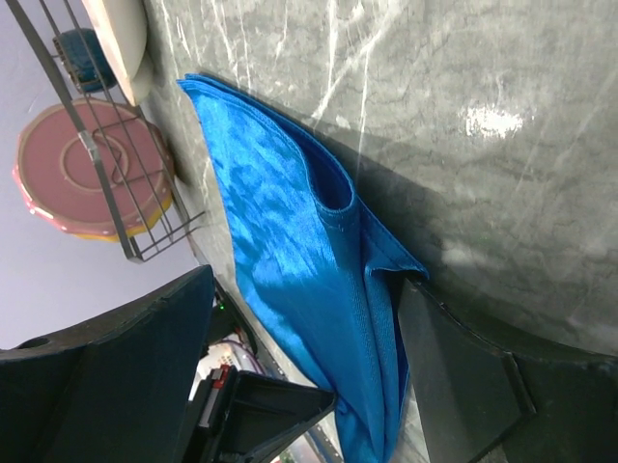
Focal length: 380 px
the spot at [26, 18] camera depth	0.548 meters.
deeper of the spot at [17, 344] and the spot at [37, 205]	The spot at [17, 344].
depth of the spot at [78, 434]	0.069 meters.
